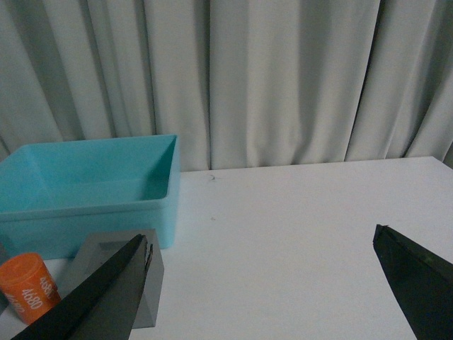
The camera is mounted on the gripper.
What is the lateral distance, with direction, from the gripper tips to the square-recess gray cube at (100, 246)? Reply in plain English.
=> 16.9 cm left to line up with the square-recess gray cube at (100, 246).
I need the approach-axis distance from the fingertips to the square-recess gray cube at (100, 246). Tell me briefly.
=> Around 18.4 cm to go.
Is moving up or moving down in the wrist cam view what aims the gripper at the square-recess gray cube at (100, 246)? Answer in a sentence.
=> Shift down.
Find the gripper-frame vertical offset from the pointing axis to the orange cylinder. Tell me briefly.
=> 19.6 cm down relative to the gripper axis.
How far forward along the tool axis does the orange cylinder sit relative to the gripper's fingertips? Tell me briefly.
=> About 13.2 cm along the axis.
